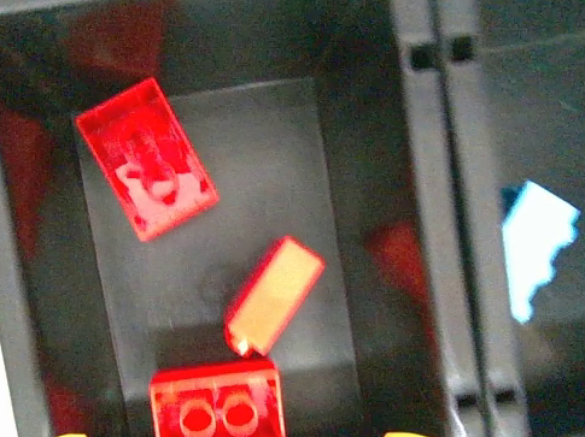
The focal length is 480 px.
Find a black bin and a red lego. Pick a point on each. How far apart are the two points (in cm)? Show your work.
Black bin: pixel (306, 98), depth ≈ 18.9 cm
Red lego: pixel (218, 415), depth ≈ 17.6 cm
Gap in the image plane ≈ 12.8 cm
Depth gap = 18.9 - 17.6 = 1.3 cm
Total distance = √(gap in the image plane² + depth gap²) = √(12.8² + 1.3²) = 12.9 cm
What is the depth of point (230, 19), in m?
0.13
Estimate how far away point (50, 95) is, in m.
0.16
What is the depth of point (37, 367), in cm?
11.9
